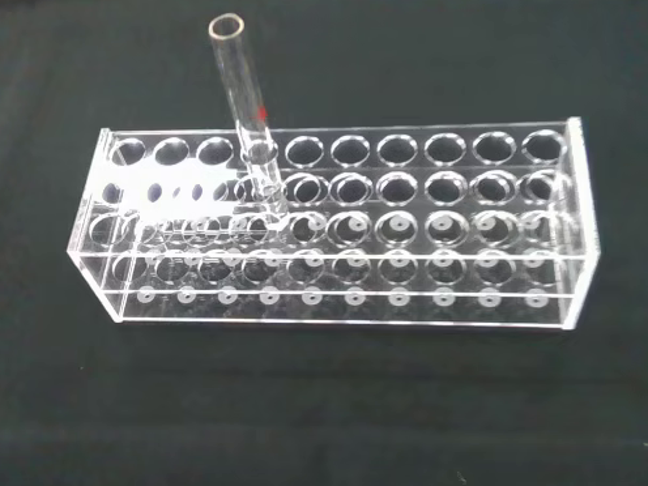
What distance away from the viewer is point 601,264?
0.443m

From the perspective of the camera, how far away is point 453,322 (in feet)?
1.409

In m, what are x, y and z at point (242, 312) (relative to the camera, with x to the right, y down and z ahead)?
(-0.045, 0.039, 0.442)

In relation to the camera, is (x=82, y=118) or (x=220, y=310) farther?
(x=82, y=118)

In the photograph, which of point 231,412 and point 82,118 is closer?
point 231,412

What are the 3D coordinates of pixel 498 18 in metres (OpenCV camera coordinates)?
(0.119, -0.154, 0.557)

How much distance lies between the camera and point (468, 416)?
402mm

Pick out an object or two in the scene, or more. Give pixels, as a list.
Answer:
- clear plastic rack [339, 222]
- clear test tube [248, 99]

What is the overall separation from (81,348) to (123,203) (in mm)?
87

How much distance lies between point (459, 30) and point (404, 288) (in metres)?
0.233

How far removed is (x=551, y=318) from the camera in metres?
0.421

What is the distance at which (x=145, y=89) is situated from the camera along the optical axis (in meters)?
0.552

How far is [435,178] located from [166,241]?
147 mm

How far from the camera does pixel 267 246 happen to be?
16.54 inches

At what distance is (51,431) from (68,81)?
0.263 metres

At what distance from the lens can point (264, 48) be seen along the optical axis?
563mm

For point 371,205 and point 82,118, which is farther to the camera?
point 82,118

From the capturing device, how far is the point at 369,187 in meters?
0.411
